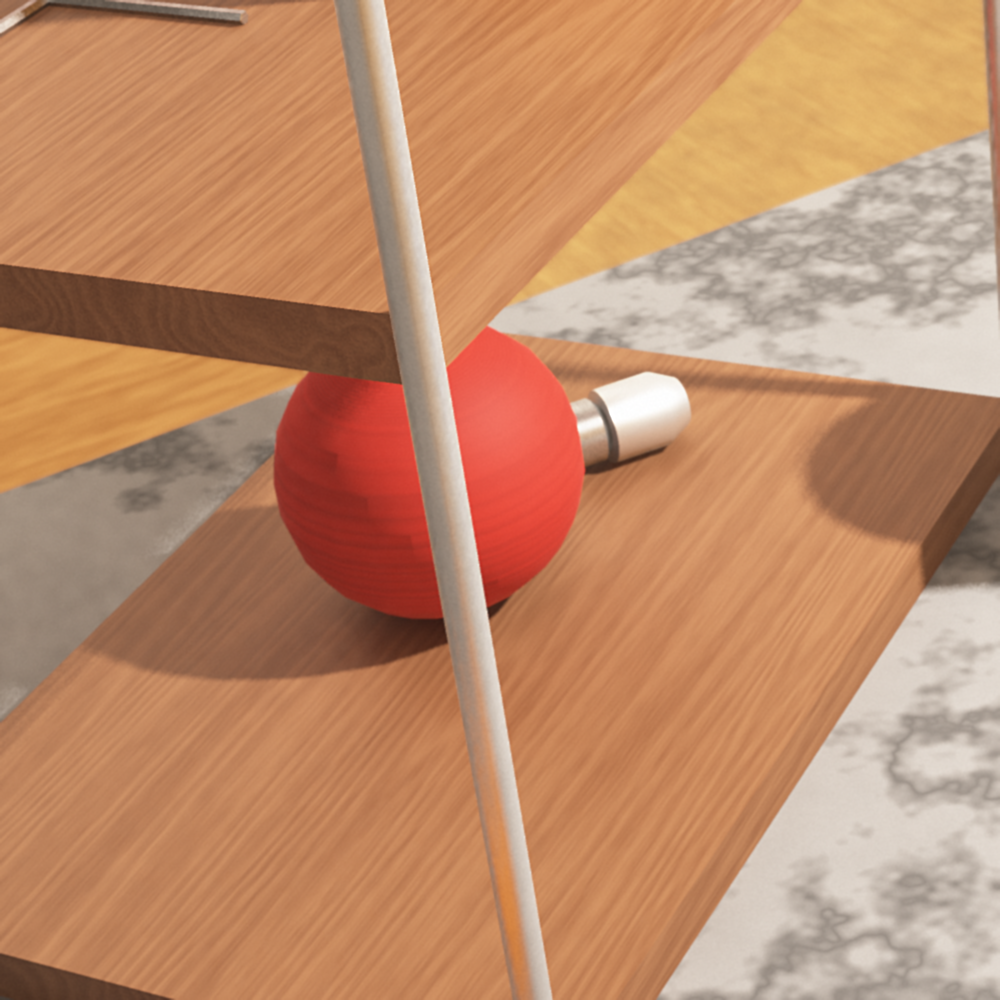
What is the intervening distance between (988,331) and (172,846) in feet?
1.073

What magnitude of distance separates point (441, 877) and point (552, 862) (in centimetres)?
2.6

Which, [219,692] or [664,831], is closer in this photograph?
[664,831]

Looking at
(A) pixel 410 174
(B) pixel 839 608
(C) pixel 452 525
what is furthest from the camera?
(B) pixel 839 608

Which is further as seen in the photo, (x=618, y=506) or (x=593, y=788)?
(x=618, y=506)

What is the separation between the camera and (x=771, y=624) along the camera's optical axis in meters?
0.747

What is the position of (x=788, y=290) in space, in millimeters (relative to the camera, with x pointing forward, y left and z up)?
(930, -93, 68)

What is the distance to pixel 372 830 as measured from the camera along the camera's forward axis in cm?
69.6

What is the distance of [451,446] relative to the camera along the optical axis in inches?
20.56

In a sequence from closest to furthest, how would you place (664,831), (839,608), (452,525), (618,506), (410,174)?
(410,174) → (452,525) → (664,831) → (839,608) → (618,506)

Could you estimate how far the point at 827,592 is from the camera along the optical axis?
2.479ft

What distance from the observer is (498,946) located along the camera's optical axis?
2.144 ft

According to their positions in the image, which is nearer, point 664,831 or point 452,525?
point 452,525

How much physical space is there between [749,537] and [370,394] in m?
0.119

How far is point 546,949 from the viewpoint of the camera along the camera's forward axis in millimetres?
650

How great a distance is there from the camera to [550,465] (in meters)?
0.738

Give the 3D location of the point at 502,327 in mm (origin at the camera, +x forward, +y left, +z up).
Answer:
(936, -1, 56)

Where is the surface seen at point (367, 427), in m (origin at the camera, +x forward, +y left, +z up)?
(0.727, 0.033, 0.018)

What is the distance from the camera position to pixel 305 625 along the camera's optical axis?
0.776 m

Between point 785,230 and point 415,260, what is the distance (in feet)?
1.575

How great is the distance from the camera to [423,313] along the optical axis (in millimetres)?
507

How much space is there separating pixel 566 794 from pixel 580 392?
195mm

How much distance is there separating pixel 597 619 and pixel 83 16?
0.695 feet
